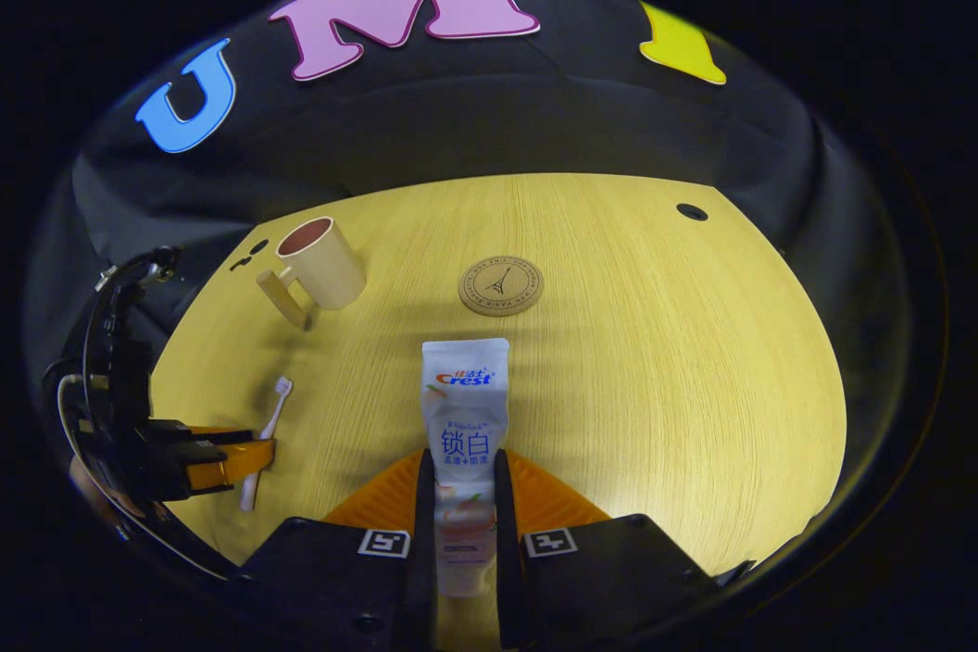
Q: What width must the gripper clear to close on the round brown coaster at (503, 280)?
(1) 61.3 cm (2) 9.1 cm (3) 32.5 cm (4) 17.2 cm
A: (2) 9.1 cm
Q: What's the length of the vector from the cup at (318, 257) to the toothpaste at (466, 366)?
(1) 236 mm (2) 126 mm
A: (1) 236 mm
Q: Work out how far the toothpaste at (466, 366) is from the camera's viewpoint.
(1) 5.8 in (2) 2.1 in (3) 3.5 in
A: (1) 5.8 in
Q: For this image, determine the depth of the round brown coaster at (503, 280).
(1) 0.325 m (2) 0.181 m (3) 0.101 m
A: (1) 0.325 m
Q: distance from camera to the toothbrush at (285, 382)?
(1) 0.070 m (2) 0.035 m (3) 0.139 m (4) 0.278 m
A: (4) 0.278 m
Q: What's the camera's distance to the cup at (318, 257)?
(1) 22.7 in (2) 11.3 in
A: (2) 11.3 in
